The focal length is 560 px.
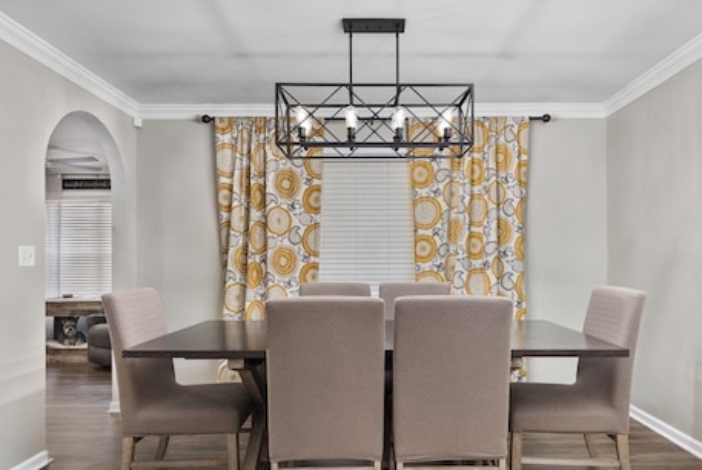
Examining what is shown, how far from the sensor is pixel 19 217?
9.98ft

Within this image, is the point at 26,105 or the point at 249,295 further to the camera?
the point at 249,295

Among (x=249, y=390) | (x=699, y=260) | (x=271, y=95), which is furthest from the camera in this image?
(x=271, y=95)

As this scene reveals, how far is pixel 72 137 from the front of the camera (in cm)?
590

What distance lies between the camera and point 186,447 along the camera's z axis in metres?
3.38

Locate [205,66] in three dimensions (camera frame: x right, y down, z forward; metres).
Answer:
(-0.91, -1.05, 3.62)

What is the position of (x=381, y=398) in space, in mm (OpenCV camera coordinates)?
(122, 647, 2172)

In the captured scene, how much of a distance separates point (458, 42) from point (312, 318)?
6.25 ft

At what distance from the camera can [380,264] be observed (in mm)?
4522

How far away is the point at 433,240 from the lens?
14.4 ft

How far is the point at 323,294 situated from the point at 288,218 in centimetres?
96

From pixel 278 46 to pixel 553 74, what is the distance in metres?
1.80

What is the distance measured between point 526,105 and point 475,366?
286cm

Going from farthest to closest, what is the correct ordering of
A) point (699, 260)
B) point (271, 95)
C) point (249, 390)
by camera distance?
point (271, 95)
point (699, 260)
point (249, 390)

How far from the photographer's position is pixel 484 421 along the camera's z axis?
2.15 meters

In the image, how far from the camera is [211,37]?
317cm

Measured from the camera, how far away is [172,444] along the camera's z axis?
11.3 feet

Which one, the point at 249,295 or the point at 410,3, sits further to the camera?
the point at 249,295

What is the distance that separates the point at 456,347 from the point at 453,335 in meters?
0.05

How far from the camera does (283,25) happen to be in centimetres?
300

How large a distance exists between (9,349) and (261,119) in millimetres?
2394

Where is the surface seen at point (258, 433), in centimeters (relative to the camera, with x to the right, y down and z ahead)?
(-46, 99, 274)

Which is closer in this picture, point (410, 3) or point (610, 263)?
point (410, 3)
